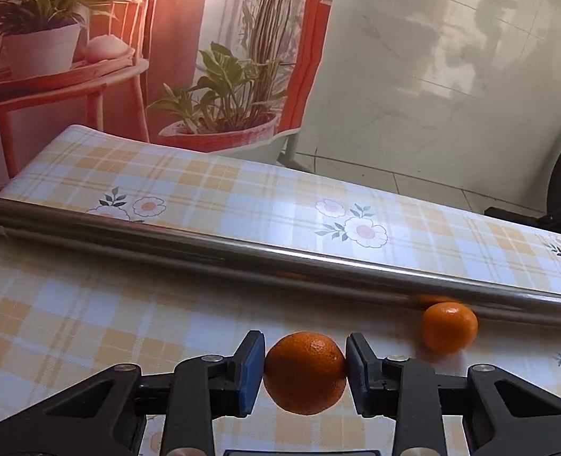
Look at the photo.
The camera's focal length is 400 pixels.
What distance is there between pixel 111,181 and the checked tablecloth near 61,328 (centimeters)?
about 16.0 centimeters

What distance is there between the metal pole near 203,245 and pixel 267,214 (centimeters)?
about 9.1 centimeters

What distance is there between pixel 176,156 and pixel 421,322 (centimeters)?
about 27.9 centimeters

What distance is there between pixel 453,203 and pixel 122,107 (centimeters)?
about 117.2 centimeters

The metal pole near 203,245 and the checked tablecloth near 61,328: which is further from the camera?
the metal pole

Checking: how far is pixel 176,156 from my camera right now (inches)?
about 15.3 inches

